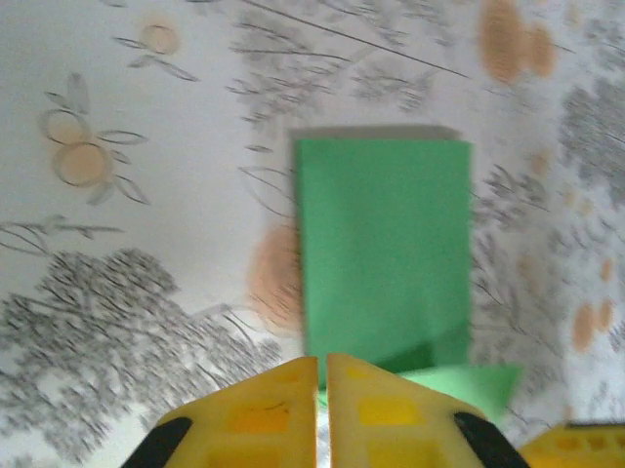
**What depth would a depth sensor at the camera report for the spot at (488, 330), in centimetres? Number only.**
21.5

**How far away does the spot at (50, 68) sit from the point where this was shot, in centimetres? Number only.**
9.6

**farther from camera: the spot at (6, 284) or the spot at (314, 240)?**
spot at (314, 240)

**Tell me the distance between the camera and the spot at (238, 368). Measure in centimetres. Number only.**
13.1

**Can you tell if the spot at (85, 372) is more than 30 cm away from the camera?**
No.

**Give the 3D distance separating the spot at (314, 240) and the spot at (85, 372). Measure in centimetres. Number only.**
8.3

